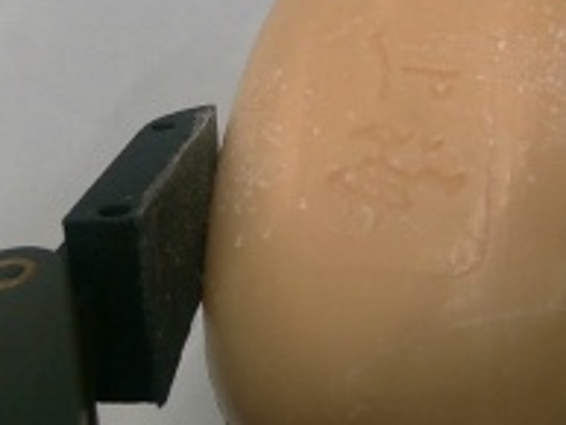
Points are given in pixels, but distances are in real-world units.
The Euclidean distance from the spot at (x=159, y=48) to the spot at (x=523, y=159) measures 11.8 centimeters.
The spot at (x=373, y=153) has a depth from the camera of 8.0 centimeters.
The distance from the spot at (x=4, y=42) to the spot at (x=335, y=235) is 13.4 centimeters.
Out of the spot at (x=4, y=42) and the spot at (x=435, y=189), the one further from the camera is the spot at (x=4, y=42).
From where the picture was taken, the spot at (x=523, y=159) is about 7.7 centimeters away.
